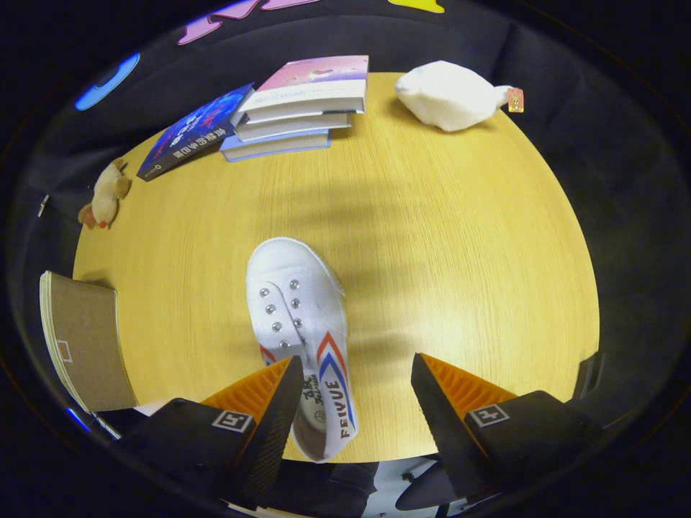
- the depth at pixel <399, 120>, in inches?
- 12.0 inches
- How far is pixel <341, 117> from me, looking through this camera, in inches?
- 9.8 inches
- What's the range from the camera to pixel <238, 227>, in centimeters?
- 27.2 centimeters
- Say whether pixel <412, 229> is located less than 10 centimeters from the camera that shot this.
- no
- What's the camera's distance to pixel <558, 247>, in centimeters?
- 21.4 centimeters
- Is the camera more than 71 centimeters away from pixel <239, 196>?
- no
